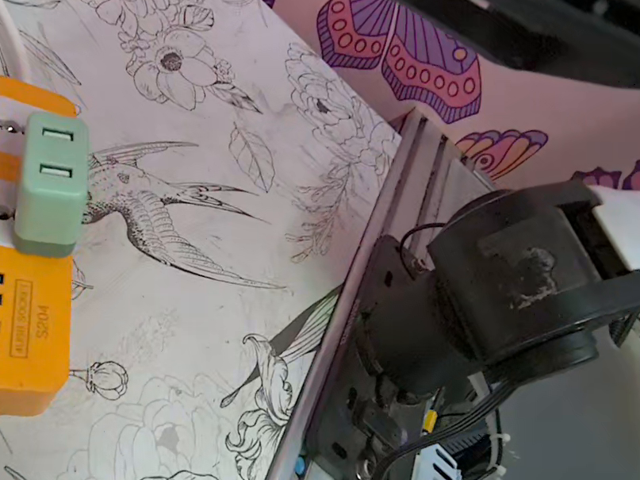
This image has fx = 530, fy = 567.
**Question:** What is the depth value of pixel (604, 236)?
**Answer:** 29.9 cm

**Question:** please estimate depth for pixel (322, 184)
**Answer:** 44.5 cm

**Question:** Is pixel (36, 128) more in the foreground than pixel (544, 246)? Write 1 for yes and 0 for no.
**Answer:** 1

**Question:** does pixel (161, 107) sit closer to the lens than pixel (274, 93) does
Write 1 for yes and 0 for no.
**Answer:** 1

